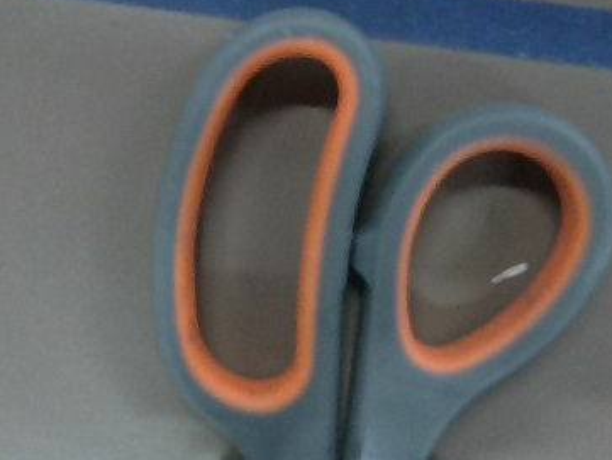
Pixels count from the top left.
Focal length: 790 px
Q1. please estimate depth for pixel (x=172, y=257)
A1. Its depth is about 5.5 inches.

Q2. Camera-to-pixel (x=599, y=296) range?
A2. I'd estimate 5.9 inches.

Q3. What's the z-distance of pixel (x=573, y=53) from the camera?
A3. Roughly 5.6 inches from the viewpoint.

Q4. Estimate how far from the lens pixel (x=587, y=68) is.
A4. It's roughly 5.6 inches from the lens.

